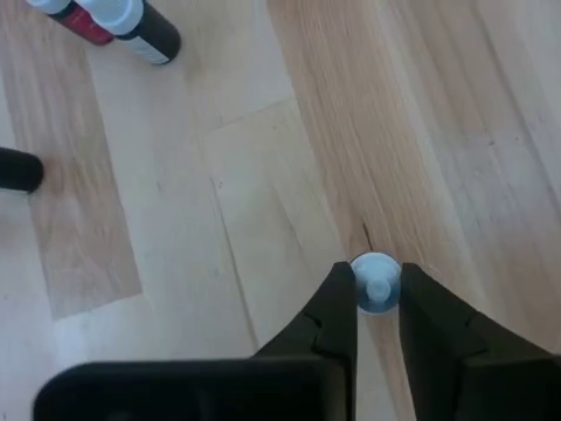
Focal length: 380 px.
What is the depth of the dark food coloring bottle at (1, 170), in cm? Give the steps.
Physical size ≈ 1.7 cm
Endpoints: (0, 188), (4, 148)
Size in pixels = √((4 - 0)² + (188 - 148)²) = 40 px
Depth = focal length × physical size / size in pixels = 380 × 1.7 / 40 = 16.1 cm
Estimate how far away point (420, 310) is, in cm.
7.8
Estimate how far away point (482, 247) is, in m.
0.14
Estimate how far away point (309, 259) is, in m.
0.15
